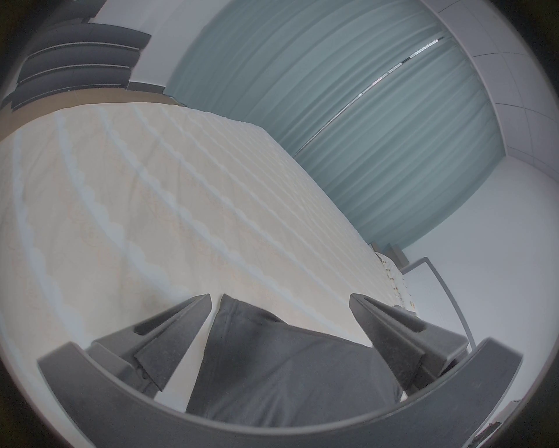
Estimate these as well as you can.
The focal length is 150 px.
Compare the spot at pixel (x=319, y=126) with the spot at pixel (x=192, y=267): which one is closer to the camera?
The spot at pixel (x=192, y=267).
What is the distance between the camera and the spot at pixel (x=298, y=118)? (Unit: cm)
110.5 cm.
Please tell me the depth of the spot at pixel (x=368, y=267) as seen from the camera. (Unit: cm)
72.4 cm.
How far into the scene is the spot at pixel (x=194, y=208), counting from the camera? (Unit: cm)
17.9 cm.
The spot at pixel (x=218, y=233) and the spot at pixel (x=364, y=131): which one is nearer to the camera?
The spot at pixel (x=218, y=233).
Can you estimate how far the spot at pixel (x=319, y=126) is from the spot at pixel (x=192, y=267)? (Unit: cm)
136.3 cm.
